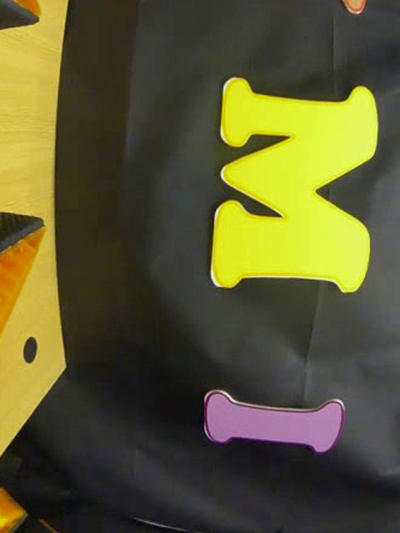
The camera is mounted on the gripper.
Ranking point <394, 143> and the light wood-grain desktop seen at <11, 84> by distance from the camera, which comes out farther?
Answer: Point <394, 143>.
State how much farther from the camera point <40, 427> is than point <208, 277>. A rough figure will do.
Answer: 16 centimeters.
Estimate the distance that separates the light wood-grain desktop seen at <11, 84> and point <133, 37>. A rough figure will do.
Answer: Around 25 centimeters, point to point.
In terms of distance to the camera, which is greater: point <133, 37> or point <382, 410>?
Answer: It's point <382, 410>.
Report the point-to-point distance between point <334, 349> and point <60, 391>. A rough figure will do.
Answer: Close to 65 centimeters.
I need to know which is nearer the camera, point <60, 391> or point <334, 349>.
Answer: Point <334, 349>.
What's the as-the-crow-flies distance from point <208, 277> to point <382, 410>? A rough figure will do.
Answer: About 58 centimeters.
